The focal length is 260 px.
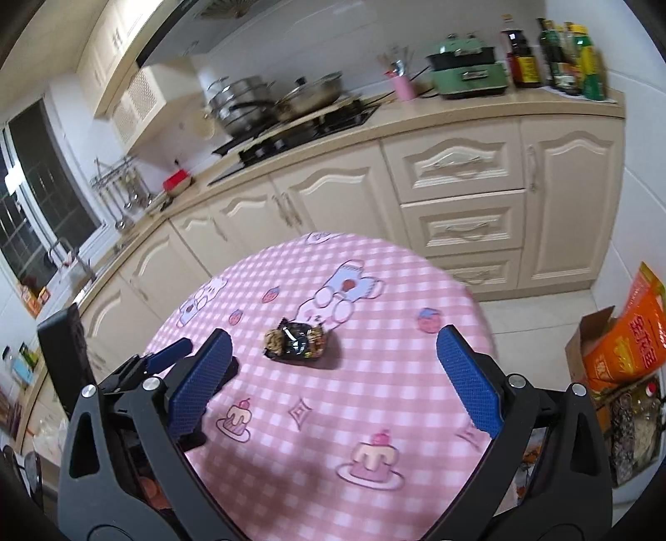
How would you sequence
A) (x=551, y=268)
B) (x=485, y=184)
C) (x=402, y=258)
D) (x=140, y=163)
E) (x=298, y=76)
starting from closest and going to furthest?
(x=402, y=258)
(x=485, y=184)
(x=551, y=268)
(x=298, y=76)
(x=140, y=163)

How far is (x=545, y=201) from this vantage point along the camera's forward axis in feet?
1.904

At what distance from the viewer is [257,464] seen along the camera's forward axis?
0.175 m

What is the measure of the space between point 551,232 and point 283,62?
4.572ft

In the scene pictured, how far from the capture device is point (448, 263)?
2.857 ft

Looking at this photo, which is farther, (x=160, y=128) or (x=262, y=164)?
(x=160, y=128)

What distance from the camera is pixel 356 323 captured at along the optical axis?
274 millimetres

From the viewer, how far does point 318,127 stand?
0.968 m

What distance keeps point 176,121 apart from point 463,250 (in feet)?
6.416

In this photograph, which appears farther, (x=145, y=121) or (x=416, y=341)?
(x=145, y=121)

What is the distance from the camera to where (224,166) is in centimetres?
144.3

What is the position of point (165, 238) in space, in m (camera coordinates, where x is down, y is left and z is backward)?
(-0.100, 0.956, -1.221)

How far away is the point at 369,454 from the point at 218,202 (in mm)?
1091

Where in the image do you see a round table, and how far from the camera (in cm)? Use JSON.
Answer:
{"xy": [374, 416], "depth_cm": 18.4}

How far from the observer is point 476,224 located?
2.392ft

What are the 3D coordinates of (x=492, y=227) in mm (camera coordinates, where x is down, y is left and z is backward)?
(-93, -509, -716)

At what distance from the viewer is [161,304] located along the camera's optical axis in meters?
1.159

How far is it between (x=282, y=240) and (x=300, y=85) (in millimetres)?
651

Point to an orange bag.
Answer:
[628,333]
